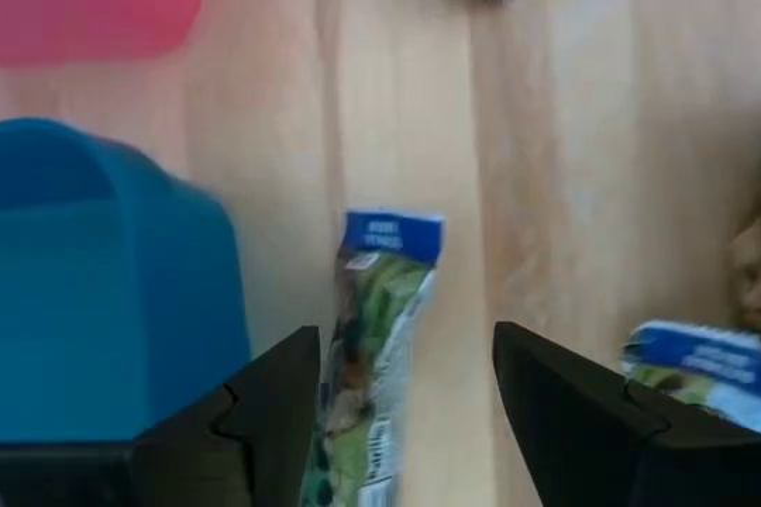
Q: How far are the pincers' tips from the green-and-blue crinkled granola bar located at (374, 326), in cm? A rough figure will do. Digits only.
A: 2
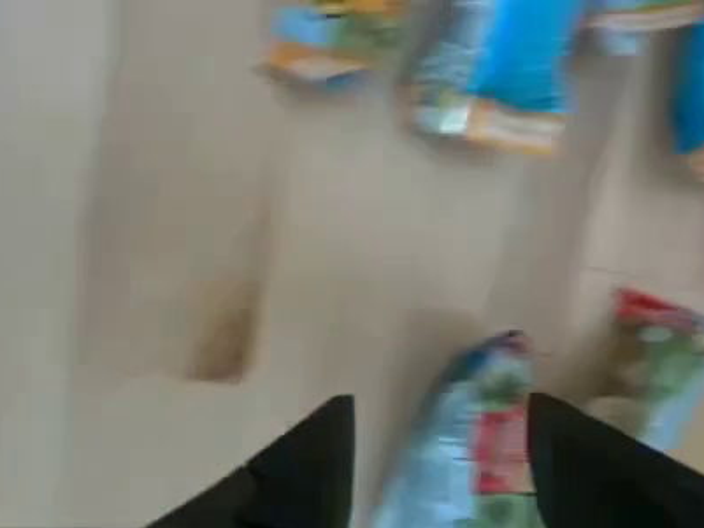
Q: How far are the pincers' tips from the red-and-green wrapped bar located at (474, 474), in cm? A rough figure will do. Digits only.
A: 6
